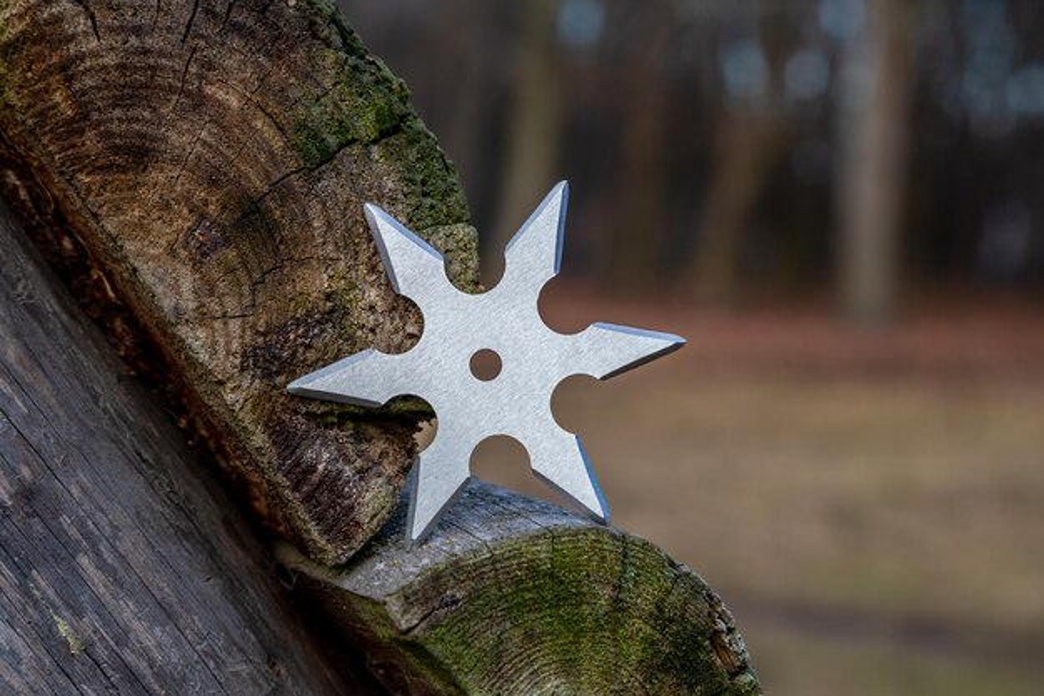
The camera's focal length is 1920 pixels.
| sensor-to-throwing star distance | 48 centimetres. |
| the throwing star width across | 10 centimetres. |
